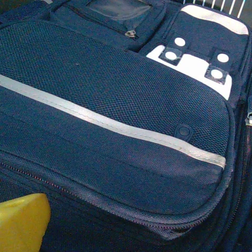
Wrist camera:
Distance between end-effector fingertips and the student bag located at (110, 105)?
3.6 in.
